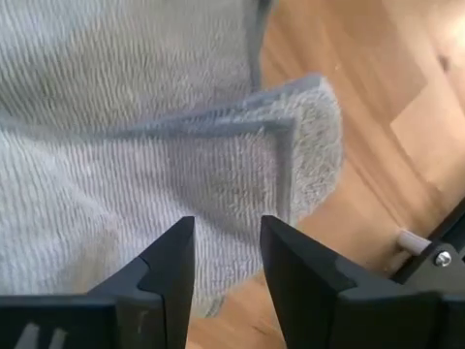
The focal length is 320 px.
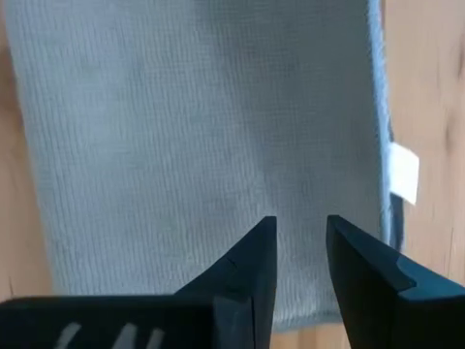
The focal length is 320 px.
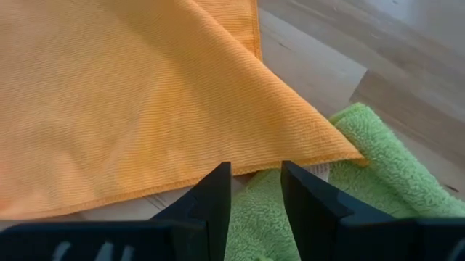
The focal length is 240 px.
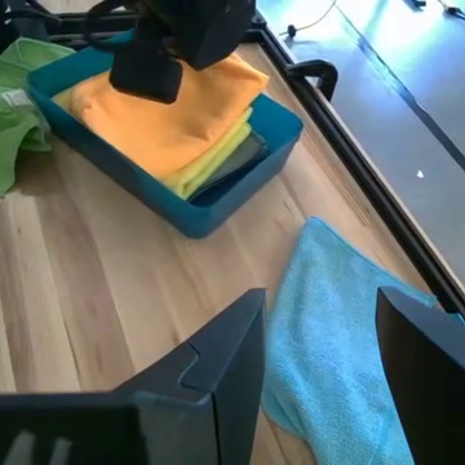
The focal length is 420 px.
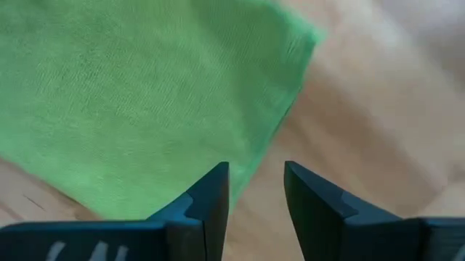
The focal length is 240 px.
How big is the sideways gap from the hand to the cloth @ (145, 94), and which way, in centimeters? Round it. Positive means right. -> -8
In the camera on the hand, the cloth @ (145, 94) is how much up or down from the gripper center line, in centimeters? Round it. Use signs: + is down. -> -2
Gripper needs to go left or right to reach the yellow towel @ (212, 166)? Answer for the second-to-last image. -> left
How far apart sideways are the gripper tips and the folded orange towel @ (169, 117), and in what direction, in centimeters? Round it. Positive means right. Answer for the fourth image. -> -14
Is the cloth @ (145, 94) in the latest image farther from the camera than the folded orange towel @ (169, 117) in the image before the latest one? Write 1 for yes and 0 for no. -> 0
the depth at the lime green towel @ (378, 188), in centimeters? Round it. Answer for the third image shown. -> 17
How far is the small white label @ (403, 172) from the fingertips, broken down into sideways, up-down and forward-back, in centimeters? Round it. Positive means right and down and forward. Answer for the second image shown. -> 5, -1, 4
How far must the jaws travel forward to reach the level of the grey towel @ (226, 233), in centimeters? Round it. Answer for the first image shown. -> 3
